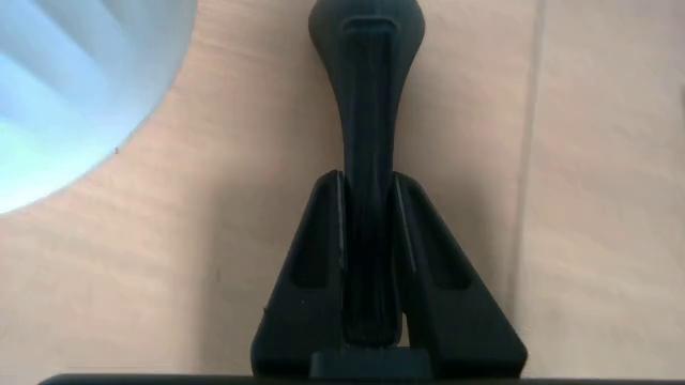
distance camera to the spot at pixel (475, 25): 15.8 cm
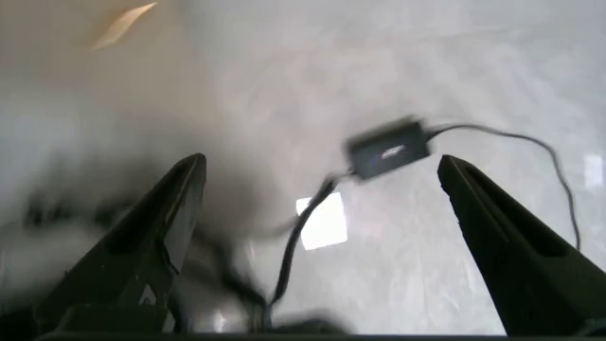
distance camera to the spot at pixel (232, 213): 74.0 cm
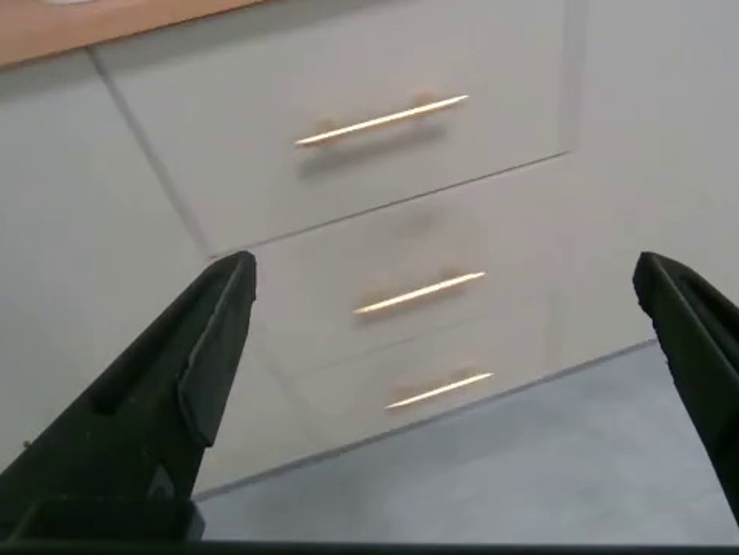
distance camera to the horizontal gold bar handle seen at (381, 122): 45.4 cm
